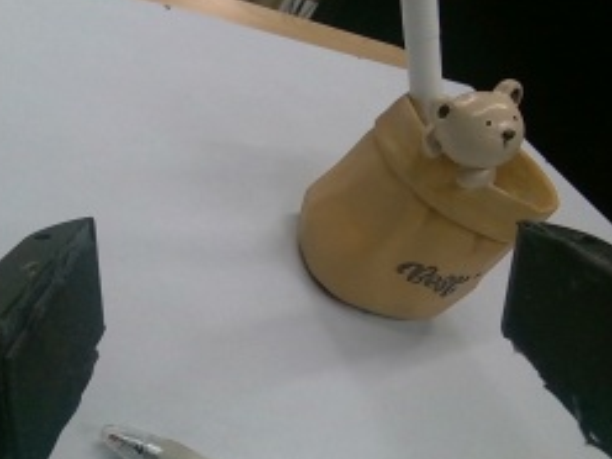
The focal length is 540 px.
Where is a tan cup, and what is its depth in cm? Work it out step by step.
Position in the image: (408, 235)
Opposite edges: (353, 149), (479, 274)
Size in the image = √((479 − 353)² + (274 − 149)²) = 177 px
Real size ≈ 7.3 cm
Distance = focal length × real size / size in the image = 540 × 7.3 / 177 = 22.3 cm
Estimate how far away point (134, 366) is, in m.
0.16
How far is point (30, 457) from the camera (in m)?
0.07
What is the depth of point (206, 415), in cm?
16.4
